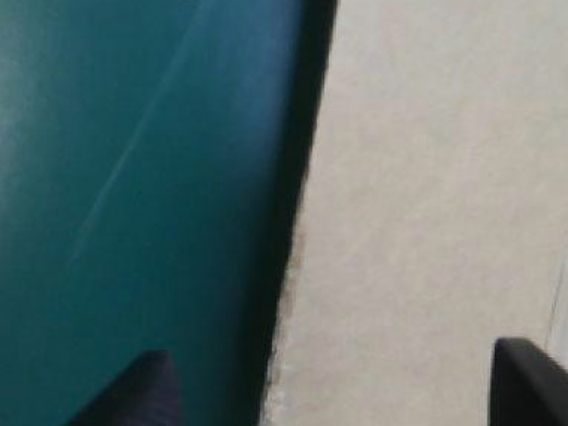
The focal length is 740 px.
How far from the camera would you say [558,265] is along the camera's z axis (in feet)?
0.842

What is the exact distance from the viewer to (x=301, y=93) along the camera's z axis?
0.210 m

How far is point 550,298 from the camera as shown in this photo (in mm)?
256

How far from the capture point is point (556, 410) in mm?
91
